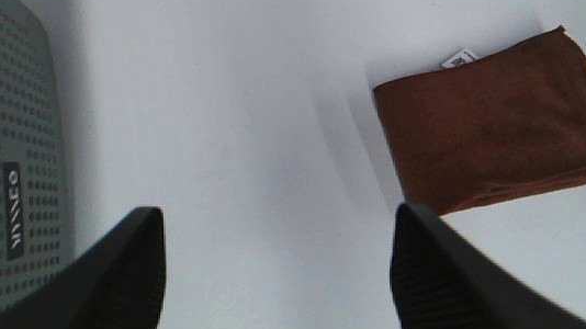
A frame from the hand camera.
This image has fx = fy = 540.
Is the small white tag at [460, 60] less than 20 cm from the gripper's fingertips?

no

